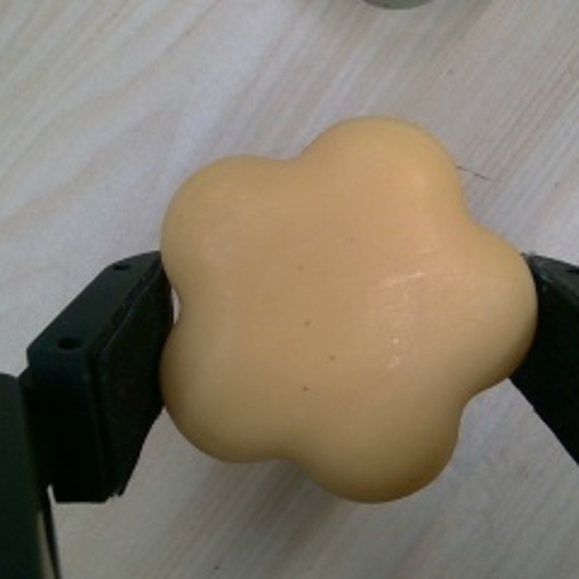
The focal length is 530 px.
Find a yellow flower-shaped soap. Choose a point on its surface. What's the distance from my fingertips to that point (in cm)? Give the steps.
Where the fingertips would meet: at (355, 299), depth ≈ 11.2 cm
Yellow flower-shaped soap: at (355, 297), depth ≈ 8.1 cm
Forward = object depth - fingertip depth = 8.1 - 11.2 = -3.1 cm
Right of the fingertips ≈ -0.3 cm
Down from the fingertips ≈ -0.1 cm
Distance = sqrt(forward^2 + right^2 + down^2) = sqrt((-3.1)^2 + (-0.3)^2 + (-0.1)^2) = 3.1 cm
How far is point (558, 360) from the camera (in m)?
0.087
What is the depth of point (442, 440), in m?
0.080
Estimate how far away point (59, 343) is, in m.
0.071
